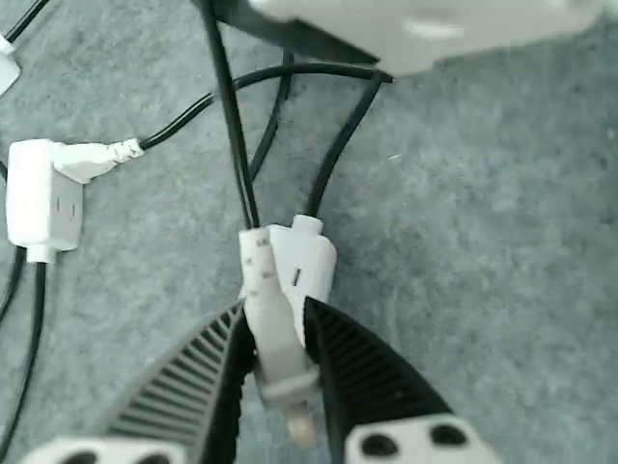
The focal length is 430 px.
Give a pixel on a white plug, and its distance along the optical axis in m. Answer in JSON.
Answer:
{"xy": [273, 343], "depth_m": 0.111}

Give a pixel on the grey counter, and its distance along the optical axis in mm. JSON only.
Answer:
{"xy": [483, 242], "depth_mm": 167}

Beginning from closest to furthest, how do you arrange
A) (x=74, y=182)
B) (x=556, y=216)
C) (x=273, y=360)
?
1. (x=273, y=360)
2. (x=556, y=216)
3. (x=74, y=182)

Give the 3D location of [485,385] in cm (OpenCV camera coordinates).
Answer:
(6.3, 5.4, 15.6)

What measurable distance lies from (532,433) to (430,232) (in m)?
0.08

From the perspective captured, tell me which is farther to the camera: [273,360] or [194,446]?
[273,360]

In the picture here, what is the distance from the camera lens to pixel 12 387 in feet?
0.69

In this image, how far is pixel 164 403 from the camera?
8.5 cm

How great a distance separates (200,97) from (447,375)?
0.553 feet

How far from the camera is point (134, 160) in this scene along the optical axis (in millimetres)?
218

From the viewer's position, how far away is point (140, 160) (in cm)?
21.7

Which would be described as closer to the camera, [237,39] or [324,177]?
[324,177]

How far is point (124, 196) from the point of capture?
0.705 feet

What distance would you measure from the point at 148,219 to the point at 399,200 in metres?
0.12

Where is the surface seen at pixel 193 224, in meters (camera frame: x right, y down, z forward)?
(-0.052, -0.004, 0.201)

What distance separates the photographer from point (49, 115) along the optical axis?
244 mm

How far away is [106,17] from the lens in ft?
0.82

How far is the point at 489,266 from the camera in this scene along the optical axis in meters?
0.17

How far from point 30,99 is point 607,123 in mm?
288
